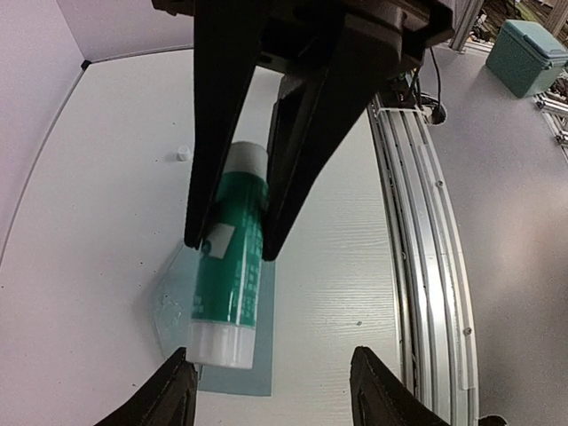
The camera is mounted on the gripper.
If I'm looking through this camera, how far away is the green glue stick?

7.9cm

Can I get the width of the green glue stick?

1.8cm

